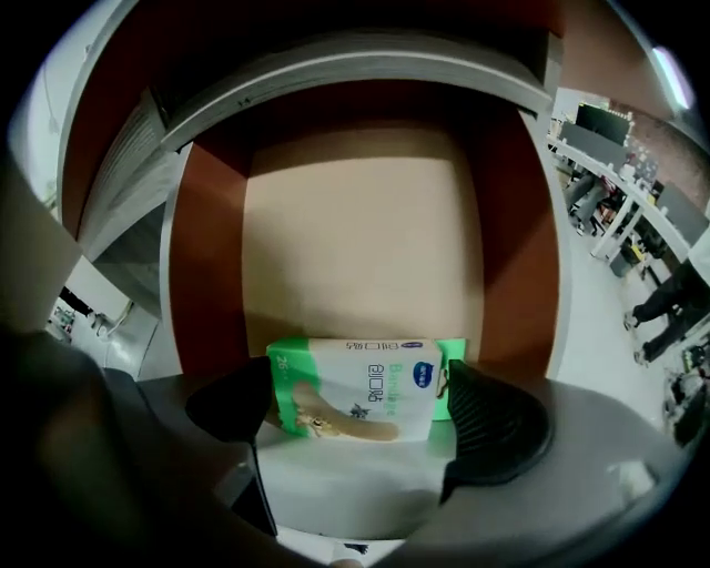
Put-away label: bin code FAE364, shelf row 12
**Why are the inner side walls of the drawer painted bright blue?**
They aren't blue; they're reddish-brown.

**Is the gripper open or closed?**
Partly open, with a box between its fingers.

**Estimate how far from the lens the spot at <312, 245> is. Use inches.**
4.7 in.

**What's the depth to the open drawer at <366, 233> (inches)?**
4.5 in.

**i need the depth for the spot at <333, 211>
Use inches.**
4.5 in.

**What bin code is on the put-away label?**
The bin code is FAE364.

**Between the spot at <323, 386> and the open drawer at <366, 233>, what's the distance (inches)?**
4.1 in.

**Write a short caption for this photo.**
A gripper holds a green and white bandage box at an open drawer.

